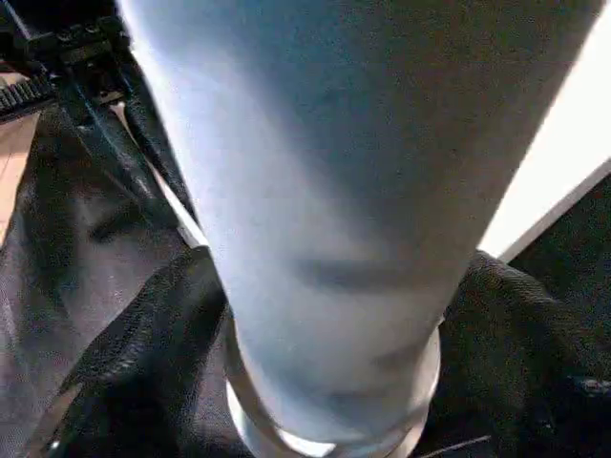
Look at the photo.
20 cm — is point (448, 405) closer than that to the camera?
yes
